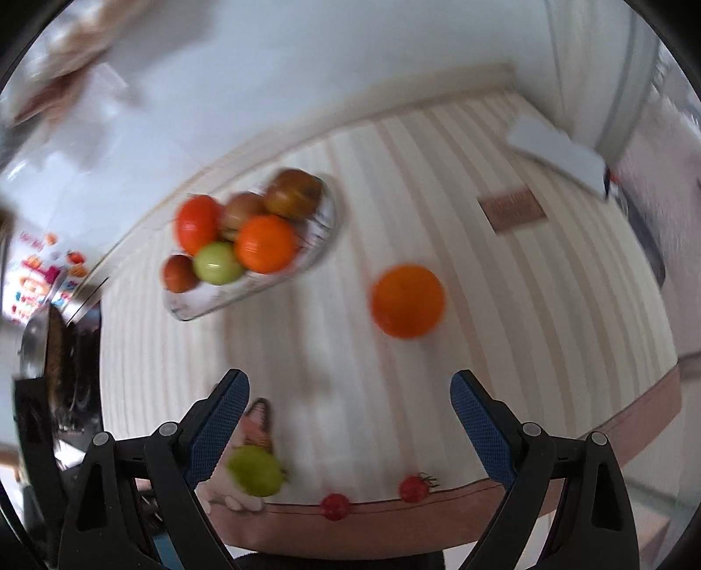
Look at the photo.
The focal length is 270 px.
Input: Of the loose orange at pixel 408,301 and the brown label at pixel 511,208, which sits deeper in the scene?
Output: It would be the brown label.
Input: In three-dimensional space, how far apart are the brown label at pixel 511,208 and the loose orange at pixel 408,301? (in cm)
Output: Straight line: 17.5 cm.
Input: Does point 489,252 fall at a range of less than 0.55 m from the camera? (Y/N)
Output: Y.
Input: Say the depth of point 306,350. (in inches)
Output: The depth is 10.9 in.
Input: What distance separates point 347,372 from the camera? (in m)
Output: 0.256 m.
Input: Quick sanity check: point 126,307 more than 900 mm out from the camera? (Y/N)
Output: N.
